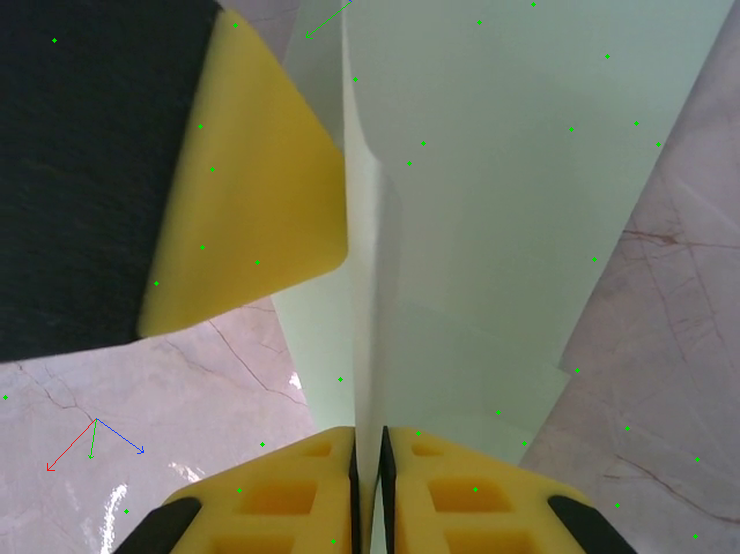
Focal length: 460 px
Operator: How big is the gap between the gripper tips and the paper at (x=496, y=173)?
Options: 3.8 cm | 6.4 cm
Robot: 6.4 cm
